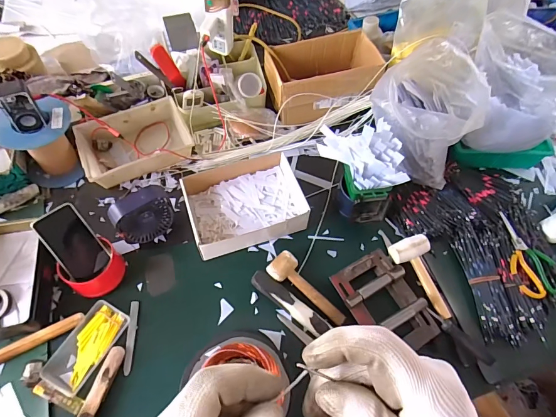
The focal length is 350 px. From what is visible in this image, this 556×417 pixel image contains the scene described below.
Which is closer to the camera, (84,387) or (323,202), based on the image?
(84,387)

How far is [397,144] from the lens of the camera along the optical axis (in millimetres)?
694

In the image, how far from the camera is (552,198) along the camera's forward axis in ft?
2.947

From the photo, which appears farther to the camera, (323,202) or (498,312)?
(323,202)

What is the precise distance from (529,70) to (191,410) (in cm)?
84.4

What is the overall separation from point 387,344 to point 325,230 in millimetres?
616

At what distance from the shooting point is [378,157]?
2.276 feet

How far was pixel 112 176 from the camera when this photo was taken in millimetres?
819

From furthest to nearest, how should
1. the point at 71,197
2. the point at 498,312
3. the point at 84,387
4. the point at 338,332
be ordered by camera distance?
the point at 71,197 > the point at 498,312 > the point at 84,387 > the point at 338,332

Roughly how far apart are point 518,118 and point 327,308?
0.561 metres

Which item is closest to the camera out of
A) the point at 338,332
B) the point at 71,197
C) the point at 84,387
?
the point at 338,332

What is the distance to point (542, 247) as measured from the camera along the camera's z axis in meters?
0.778

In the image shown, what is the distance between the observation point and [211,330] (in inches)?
27.30

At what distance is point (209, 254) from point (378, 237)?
0.379 metres

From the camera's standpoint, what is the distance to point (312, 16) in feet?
3.938

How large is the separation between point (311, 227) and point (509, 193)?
0.504 m

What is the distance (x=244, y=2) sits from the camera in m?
1.222

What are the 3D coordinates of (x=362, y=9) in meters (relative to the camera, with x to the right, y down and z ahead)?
(0.289, -0.683, 1.214)

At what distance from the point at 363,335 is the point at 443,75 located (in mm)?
741

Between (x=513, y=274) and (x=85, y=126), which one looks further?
(x=85, y=126)

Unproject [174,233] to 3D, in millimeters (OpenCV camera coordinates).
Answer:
(-234, 56, 799)

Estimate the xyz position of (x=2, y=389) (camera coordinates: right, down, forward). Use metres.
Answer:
(-0.481, 0.315, 0.619)

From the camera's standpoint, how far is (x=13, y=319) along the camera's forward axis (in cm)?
65.3
